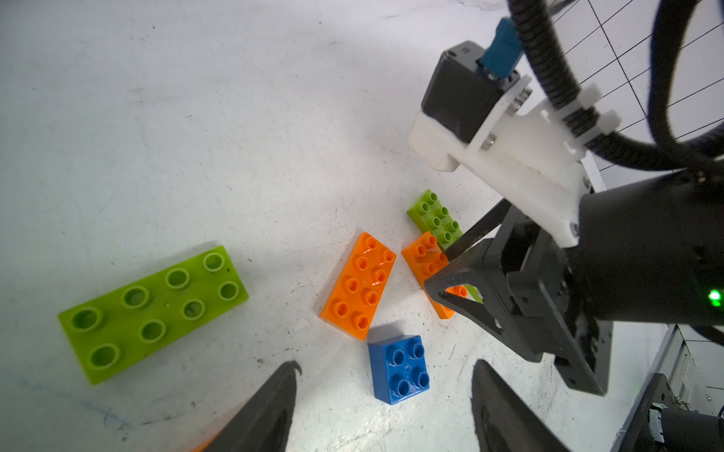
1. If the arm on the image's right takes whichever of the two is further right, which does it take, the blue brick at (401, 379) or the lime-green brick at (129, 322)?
the blue brick
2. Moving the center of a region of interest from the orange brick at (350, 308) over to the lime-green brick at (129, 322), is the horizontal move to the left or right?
left
